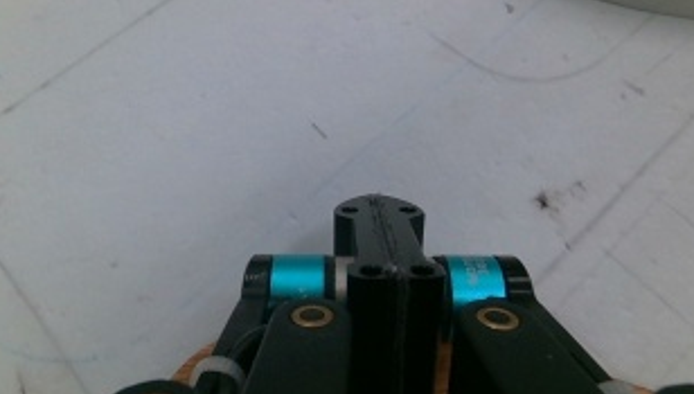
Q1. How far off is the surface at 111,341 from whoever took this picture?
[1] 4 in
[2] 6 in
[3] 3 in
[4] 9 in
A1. 1

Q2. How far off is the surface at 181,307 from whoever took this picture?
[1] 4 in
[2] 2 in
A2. 1

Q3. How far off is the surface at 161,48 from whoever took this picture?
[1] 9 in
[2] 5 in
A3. 2

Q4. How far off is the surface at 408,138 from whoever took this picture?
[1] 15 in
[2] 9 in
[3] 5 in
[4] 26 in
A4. 3

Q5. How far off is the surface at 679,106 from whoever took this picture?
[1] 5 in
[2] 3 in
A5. 1

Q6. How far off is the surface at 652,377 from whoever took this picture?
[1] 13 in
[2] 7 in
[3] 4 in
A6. 3

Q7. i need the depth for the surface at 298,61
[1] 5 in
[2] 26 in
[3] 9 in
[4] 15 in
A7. 1

